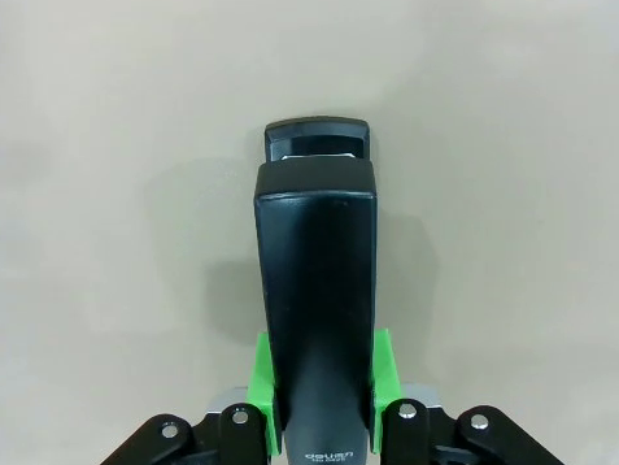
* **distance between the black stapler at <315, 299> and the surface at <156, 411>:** 12.6 cm.
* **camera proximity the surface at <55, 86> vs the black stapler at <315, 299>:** The black stapler at <315, 299>.
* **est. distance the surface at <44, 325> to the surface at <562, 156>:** 21.4 cm.
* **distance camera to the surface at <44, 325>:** 17.7 cm.
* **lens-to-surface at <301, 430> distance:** 12.6 cm.
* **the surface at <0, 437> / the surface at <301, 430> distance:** 19.8 cm.
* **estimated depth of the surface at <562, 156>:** 14.7 cm.
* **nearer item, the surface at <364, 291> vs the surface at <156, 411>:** The surface at <364, 291>.
